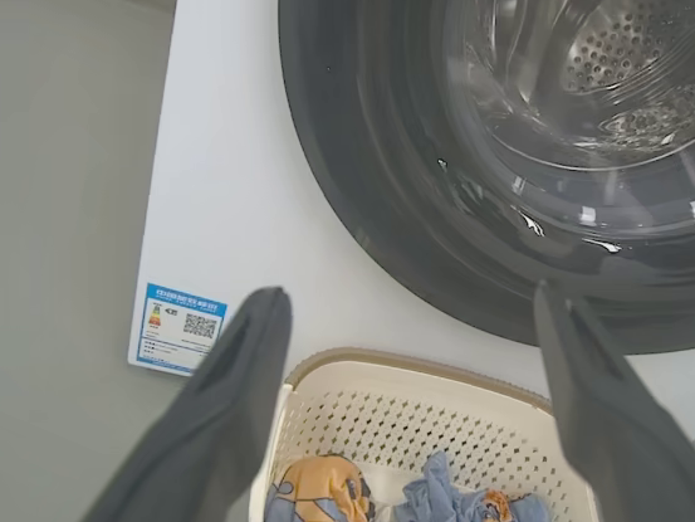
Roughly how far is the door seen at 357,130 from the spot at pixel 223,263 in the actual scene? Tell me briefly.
18.0 centimetres
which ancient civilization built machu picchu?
the inca
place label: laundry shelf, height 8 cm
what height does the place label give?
8 cm
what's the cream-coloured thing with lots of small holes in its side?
a laundry basket
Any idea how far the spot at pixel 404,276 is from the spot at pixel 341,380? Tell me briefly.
Somewhere around 13.9 centimetres.
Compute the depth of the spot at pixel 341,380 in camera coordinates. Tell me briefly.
Close to 55.4 centimetres.
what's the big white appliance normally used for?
washing clothes
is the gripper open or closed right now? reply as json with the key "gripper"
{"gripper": "open"}
